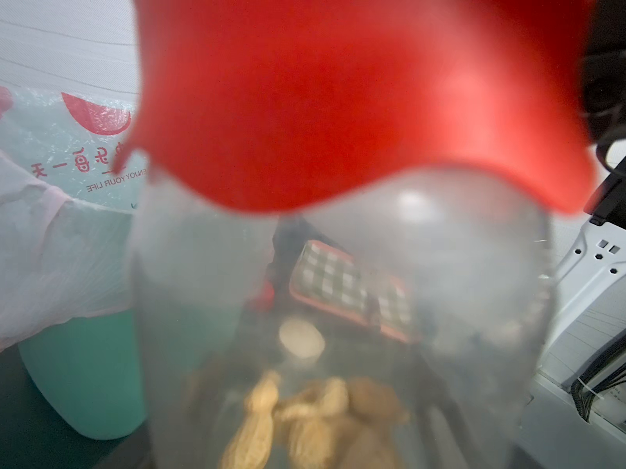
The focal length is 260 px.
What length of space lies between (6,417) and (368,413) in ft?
1.180

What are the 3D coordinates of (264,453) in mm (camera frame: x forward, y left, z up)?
(79, 14, -60)

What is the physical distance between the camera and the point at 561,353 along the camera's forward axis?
1.911 ft

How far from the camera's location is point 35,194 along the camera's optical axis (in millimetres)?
134

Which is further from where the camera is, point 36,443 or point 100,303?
point 36,443

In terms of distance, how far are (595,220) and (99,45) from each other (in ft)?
2.555

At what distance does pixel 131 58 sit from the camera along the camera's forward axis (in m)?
0.495

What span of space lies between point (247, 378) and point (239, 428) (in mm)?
165

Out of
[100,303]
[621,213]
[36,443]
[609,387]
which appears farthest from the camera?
[609,387]

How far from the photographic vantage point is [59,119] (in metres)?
0.243

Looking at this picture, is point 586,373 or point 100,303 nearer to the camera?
point 100,303

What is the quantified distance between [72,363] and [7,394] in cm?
14.9

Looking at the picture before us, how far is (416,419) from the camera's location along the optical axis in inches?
9.64

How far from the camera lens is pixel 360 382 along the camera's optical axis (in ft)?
0.786

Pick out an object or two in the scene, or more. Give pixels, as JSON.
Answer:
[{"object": "red lid", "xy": [349, 101]}]

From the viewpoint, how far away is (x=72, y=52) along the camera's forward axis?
429 mm

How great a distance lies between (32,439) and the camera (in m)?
0.248

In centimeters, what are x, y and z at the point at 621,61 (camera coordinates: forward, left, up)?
(8.7, -10.5, 5.5)
